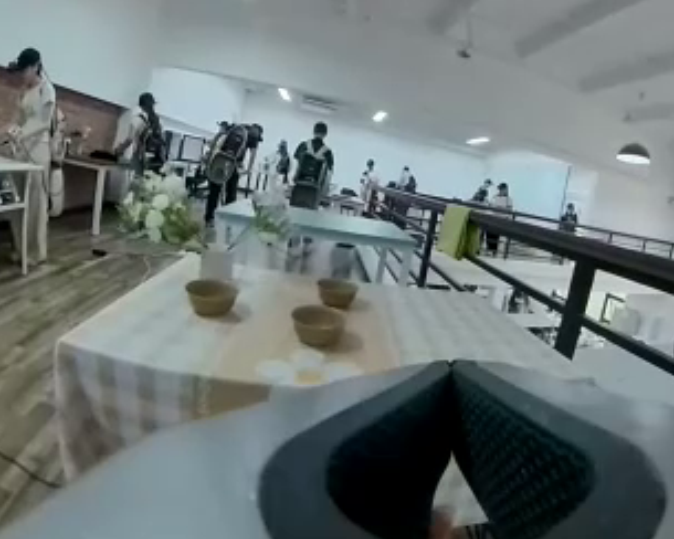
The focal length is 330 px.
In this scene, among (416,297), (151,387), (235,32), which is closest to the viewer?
(151,387)

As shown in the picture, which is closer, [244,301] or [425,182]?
[244,301]

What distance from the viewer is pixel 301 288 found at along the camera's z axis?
0.964 meters

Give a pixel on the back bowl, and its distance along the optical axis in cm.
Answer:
(339, 294), 83.9 cm

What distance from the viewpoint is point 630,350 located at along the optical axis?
2.018ft

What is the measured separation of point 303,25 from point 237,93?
176.4cm

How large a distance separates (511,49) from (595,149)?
2280 millimetres

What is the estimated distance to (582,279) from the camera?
2.608 ft

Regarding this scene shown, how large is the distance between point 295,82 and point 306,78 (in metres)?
0.161

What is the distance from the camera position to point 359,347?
26.63 inches

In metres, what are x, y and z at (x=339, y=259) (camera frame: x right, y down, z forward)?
(0.022, -0.115, 4.050)

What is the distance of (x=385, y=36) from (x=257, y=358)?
15.408 feet

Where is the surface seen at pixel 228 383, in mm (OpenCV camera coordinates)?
(-165, 170, 518)

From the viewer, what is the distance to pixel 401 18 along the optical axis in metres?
3.766

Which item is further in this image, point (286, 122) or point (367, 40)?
point (286, 122)

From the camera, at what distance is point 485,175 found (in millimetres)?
4860

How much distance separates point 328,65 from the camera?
4.042 metres

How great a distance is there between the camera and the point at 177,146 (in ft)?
16.961
